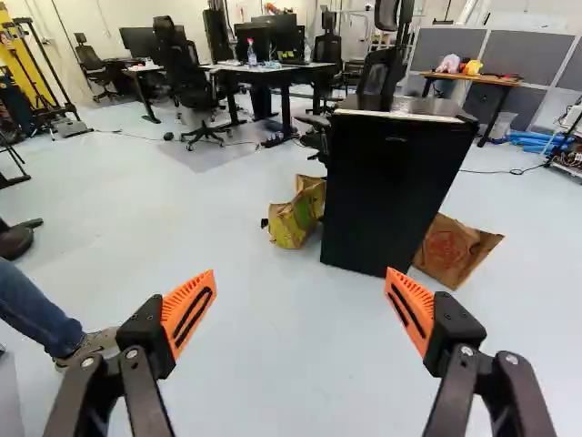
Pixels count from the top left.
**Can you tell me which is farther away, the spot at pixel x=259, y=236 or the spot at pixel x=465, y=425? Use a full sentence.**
Between the spot at pixel x=259, y=236 and the spot at pixel x=465, y=425, the more distant from the lens is the spot at pixel x=259, y=236.

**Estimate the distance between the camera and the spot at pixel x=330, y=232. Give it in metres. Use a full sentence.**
Judging by eye, the spot at pixel x=330, y=232 is 1.1 meters from the camera.

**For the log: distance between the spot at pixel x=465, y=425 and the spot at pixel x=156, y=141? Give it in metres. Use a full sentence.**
A string stretched from the spot at pixel x=465, y=425 to the spot at pixel x=156, y=141 would measure 3.5 meters.

